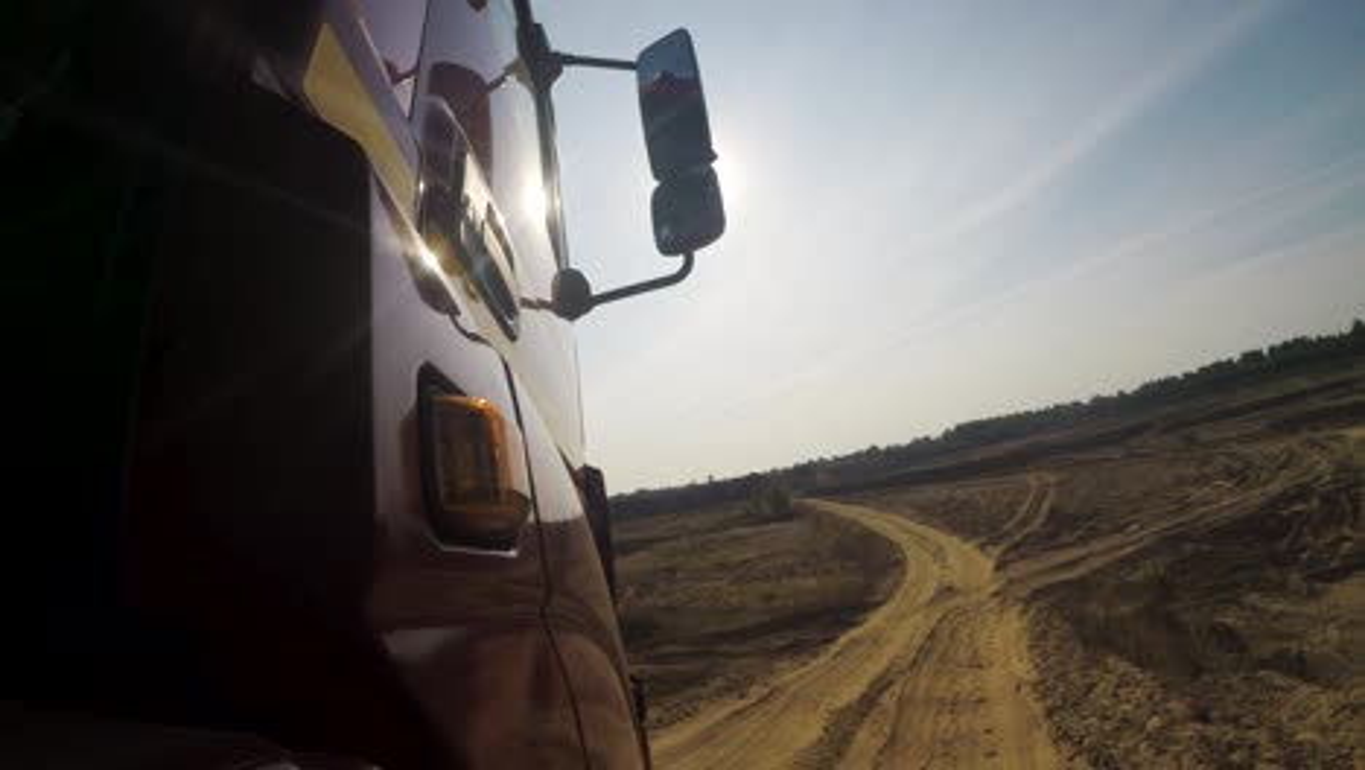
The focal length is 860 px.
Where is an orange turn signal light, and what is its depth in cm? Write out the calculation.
Pixel: (473, 473)
Edges: (450, 395), (494, 549)
Apparent size = sqrt((494 - 450)**2 + (549 - 395)**2) = 160 px
Real size ~ 18.4 cm
Depth = focal length * real size / apparent size = 860 * 18.4 / 160 = 98.9 cm
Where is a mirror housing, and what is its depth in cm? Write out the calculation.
Pixel: (669, 164)
Edges: (643, 293), (678, 30)
Apparent size = sqrt((678 - 643)**2 + (293 - 30)**2) = 265 px
Real size ~ 68.7 cm
Depth = focal length * real size / apparent size = 860 * 68.7 / 265 = 223.0 cm
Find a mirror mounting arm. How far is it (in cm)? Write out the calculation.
Pixel: (587, 298)
Edges: (552, 301), (689, 272)
Apparent size = sqrt((689 - 552)**2 + (301 - 272)**2) = 140 px
Real size ~ 36.8 cm
Depth = focal length * real size / apparent size = 860 * 36.8 / 140 = 226.1 cm
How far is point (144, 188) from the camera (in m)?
0.895
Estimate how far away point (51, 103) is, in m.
0.920
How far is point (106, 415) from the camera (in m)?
0.843
